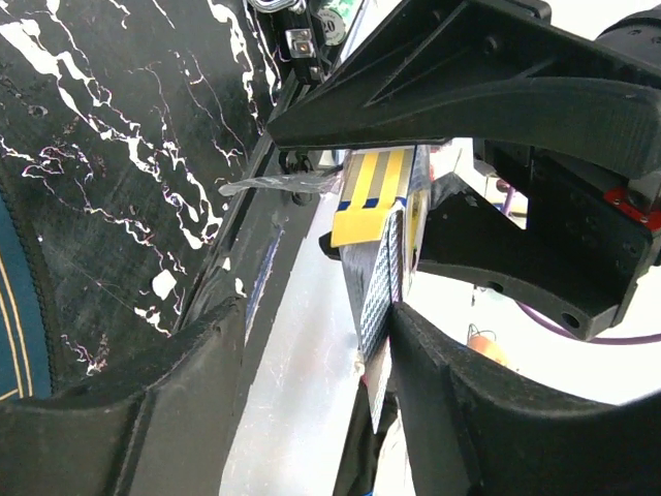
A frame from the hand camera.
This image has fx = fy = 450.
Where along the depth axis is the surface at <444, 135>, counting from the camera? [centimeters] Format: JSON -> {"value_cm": 13.9}
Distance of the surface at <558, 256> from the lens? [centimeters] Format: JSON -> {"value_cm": 18.3}
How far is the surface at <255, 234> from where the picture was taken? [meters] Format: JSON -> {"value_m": 0.420}
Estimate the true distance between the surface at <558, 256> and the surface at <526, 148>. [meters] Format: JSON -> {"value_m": 0.048}
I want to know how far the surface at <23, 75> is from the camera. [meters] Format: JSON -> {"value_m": 0.193}
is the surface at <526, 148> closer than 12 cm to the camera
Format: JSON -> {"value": false}
